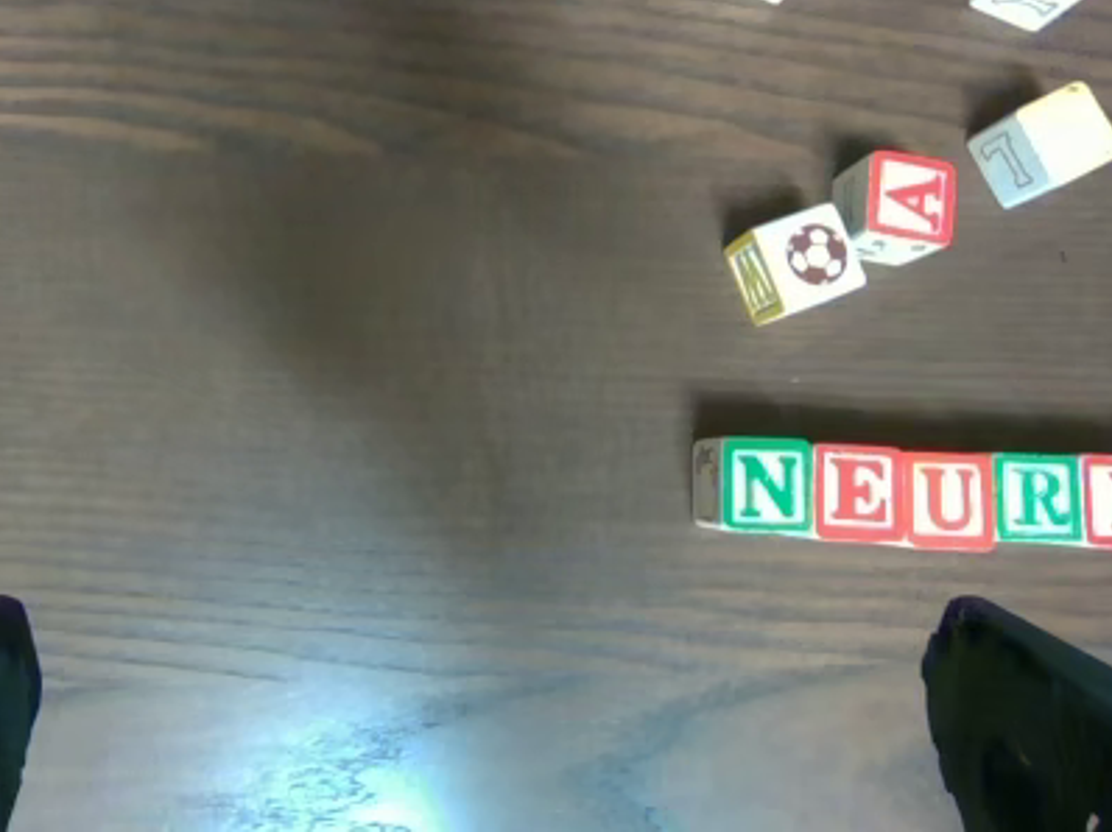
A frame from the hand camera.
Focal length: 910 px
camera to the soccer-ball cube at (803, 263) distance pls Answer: I'd say 12 inches.
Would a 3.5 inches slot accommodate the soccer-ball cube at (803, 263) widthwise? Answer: Yes.
